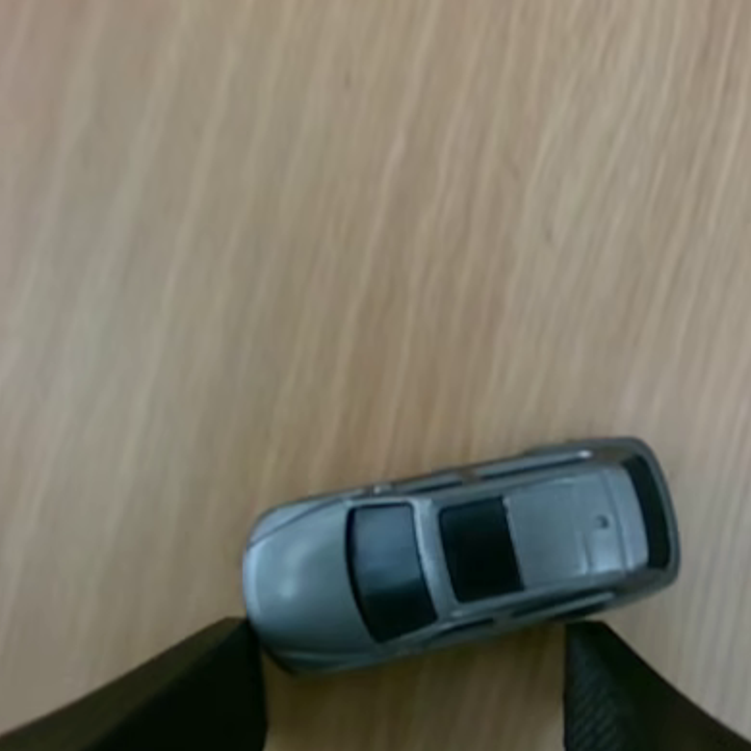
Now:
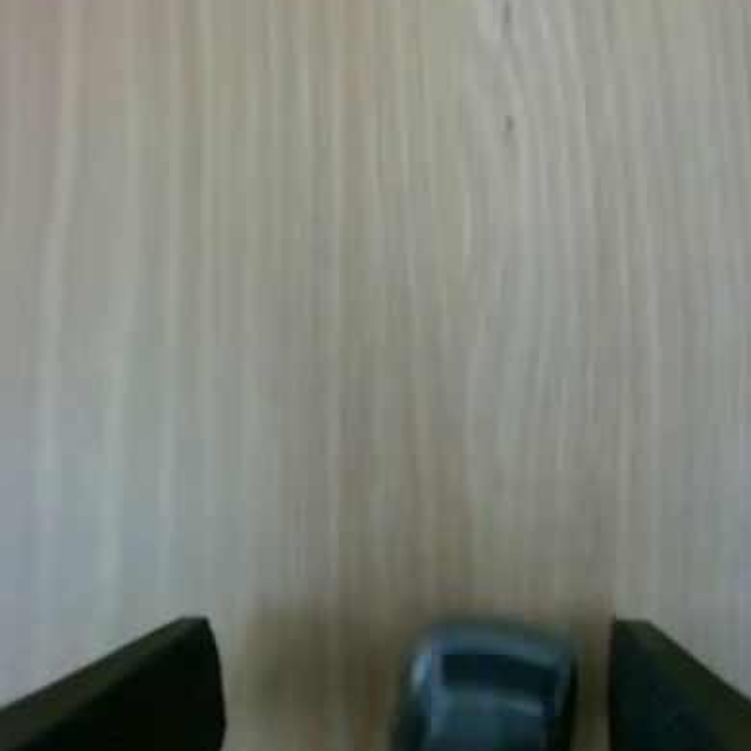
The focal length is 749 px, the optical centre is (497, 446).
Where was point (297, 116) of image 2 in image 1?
out of view
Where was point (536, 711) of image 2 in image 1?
moved
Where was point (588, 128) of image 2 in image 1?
out of view
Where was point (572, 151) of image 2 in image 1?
out of view
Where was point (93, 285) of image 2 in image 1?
out of view
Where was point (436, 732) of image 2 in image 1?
moved
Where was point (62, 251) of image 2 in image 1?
out of view
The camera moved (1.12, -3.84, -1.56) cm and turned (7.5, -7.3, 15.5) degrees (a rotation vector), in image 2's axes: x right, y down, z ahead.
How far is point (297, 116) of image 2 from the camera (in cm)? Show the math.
Same point in image 1: out of view, so can't triangulate
Depth by eye ≈ 14.0 cm
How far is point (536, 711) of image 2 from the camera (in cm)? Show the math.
Same point in image 1: it moved, so can't triangulate
Depth by eye ≈ 11.2 cm
